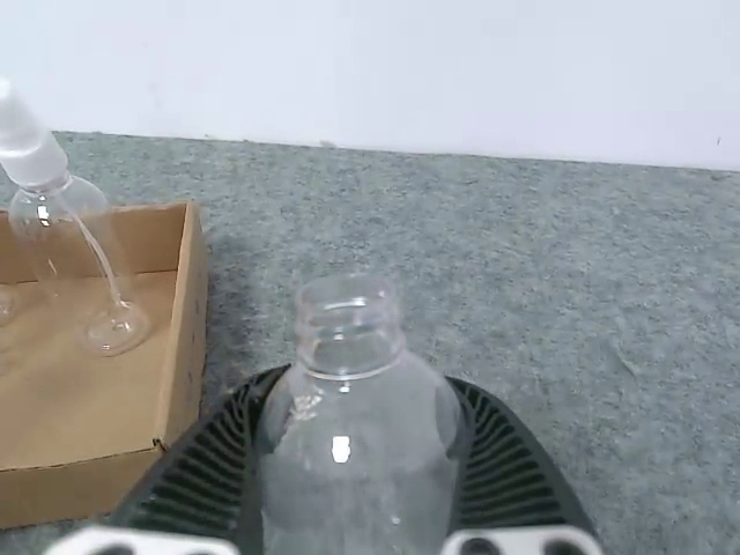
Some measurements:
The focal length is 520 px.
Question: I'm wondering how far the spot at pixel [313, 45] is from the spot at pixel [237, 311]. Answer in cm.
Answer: 19.1 cm

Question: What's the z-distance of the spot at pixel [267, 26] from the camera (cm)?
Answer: 35.3 cm

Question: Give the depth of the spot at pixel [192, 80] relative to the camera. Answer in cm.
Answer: 38.2 cm

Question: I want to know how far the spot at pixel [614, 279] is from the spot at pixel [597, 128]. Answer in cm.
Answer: 12.8 cm

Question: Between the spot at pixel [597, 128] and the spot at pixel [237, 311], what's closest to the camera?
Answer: the spot at pixel [237, 311]

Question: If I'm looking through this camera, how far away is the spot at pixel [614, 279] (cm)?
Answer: 31.4 cm

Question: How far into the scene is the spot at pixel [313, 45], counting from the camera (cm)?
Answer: 35.7 cm

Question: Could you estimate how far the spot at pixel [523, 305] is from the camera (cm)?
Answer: 30.1 cm

